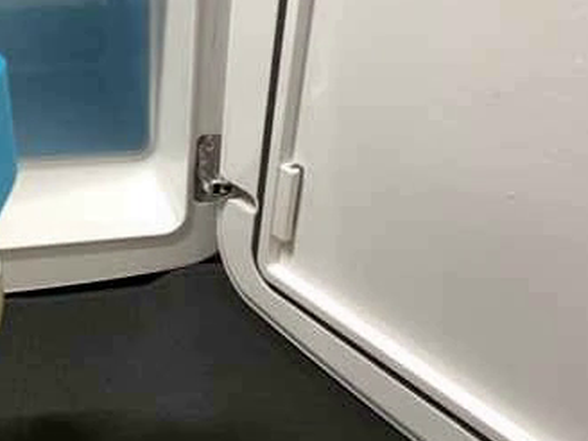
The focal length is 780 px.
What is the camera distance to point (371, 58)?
0.276 meters

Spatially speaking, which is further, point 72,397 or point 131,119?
point 131,119

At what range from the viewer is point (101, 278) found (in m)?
0.370

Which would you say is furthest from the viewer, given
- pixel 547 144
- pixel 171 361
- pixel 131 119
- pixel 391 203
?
pixel 131 119

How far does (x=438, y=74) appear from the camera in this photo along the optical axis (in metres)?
0.260

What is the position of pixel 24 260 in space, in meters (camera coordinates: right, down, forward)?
(-0.125, 0.019, 0.351)

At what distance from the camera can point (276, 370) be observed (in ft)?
1.104

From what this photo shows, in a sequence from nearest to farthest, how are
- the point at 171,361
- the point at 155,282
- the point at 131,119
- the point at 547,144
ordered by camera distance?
the point at 547,144 → the point at 171,361 → the point at 155,282 → the point at 131,119

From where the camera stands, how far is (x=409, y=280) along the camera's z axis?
0.967 ft

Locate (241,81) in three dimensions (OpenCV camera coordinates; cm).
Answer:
(-2.2, -5.7, 32.3)

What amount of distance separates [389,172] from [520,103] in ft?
0.185

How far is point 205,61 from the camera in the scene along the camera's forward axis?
33.3 cm

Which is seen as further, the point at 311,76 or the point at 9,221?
the point at 9,221

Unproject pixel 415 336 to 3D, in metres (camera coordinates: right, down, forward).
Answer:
(0.044, 0.043, 0.301)

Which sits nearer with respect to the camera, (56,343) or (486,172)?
(486,172)

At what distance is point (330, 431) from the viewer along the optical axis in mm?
313

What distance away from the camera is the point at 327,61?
0.955ft

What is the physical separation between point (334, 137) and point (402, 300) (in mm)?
66

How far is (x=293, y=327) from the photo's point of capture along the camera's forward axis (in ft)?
1.127

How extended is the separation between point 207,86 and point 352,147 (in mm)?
80

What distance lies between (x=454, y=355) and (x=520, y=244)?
0.177 ft

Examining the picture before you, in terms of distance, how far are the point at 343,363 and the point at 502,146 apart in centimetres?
11.9

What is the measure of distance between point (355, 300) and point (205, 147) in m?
0.097
